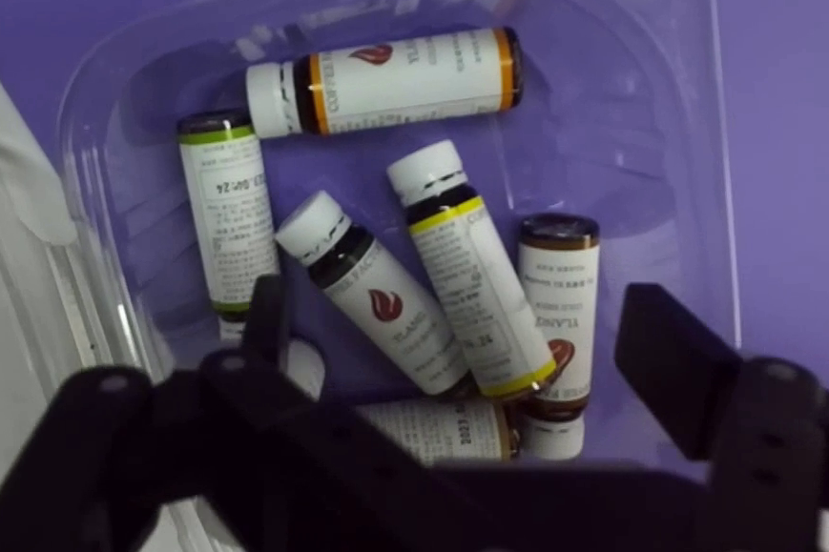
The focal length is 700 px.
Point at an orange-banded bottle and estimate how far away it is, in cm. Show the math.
Location: (415, 79)
Endpoints: (248, 106), (520, 65)
Size in pixels = √((520 − 248)² + (106 − 65)²) = 275 px
Physical size ≈ 7.7 cm
Depth = focal length × physical size / size in pixels = 700 × 7.7 / 275 = 19.6 cm
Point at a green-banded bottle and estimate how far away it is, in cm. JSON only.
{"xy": [229, 208], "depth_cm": 21.0}
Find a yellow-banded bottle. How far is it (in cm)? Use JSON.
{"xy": [483, 295], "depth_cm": 20.9}
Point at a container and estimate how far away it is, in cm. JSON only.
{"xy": [715, 130], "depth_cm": 22.1}
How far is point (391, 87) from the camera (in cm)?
19.3
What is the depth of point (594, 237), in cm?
21.6
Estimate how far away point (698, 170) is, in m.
0.225
